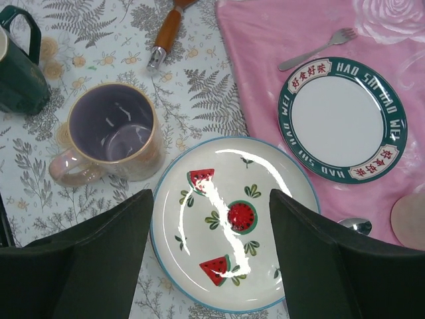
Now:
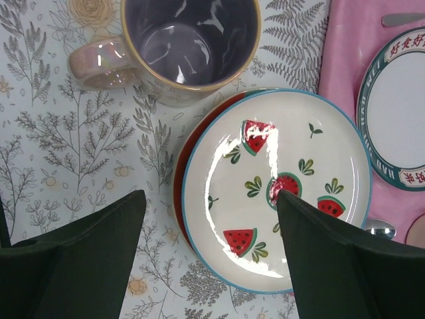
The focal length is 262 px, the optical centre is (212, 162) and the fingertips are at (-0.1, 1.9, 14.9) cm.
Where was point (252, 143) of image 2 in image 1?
[200, 186]
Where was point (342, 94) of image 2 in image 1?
[268, 127]
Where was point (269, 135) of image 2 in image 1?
[212, 177]
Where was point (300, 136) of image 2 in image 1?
[238, 169]
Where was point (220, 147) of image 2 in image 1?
[174, 197]
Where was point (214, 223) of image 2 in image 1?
[189, 260]
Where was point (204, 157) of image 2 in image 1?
[164, 208]
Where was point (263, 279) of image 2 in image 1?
[250, 298]
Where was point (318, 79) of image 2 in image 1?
[246, 124]
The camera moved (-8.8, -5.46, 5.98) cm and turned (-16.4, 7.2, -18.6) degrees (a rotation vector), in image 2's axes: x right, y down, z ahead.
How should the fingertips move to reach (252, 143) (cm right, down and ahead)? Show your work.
In image 1: (200, 186)
Lens distortion: small
Corrected for the turn = (200, 186) rotated by (16.4, -7.2, 18.6) degrees = (172, 101)
Shift in x = 172 - 252 = -80 px
Pixels from centre = 172 - 212 = -40 px
Depth = (focal length × move right - pixels from centre × move ahead) / shift = (262 × (-8.8) - (-40) × 5.98) / (-80) = (-2305.6 - (-239.2)) / (-80) = -2066.4 / (-80) = 25.8 cm
Right of the camera = (x - centre x) × depth / focal length = (252 - 212) × 25.8 / 262 = 3.9 cm
Down from the camera = (y - centre y) × depth / focal length = (143 - 162) × 25.8 / 262 = -1.9 cm
From the fingertips = (right, down, depth) - fingertips = (3.9, -1.9, 25.8) - (-0.1, 1.9, 14.9) = (4.0, -3.8, 10.9) cm
Between the fingers? no
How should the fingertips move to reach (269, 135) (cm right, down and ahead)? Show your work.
In image 1: (212, 177)
Lens distortion: small
Corrected for the turn = (212, 177) rotated by (16.4, -7.2, 18.6) degrees = (186, 96)
Shift in x = 186 - 269 = -83 px
Pixels from centre = 186 - 212 = -26 px
Depth = (focal length × move right - pixels from centre × move ahead) / shift = (262 × (-8.8) - (-26) × 5.98) / (-83) = (-2305.6 - (-155.48)) / (-83) = -2150.12 / (-83) = 25.9 cm
Right of the camera = (x - centre x) × depth / focal length = (269 - 212) × 25.9 / 262 = 5.6 cm
Down from the camera = (y - centre y) × depth / focal length = (135 - 162) × 25.9 / 262 = -2.7 cm
From the fingertips = (right, down, depth) - fingertips = (5.6, -2.7, 25.9) - (-0.1, 1.9, 14.9) = (5.7, -4.6, 11.0) cm
Between the fingers? no
